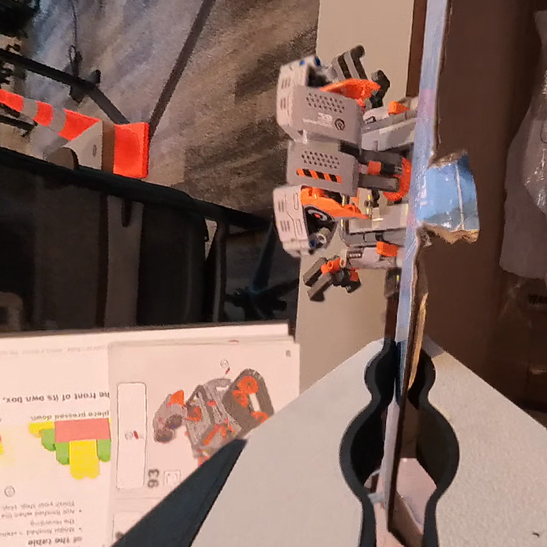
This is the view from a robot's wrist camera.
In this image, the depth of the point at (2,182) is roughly 49.8 inches.
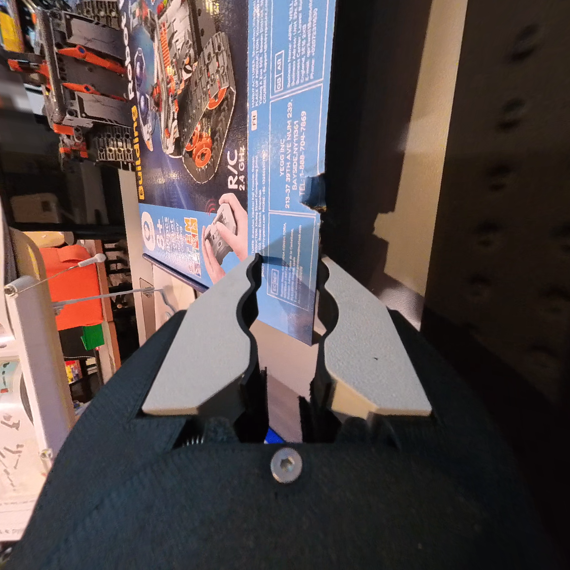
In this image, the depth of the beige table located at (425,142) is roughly 5.2 inches.
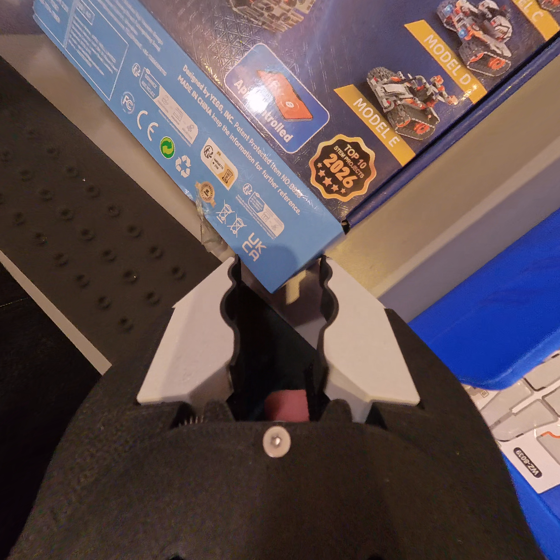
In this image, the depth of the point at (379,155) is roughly 4.3 inches.
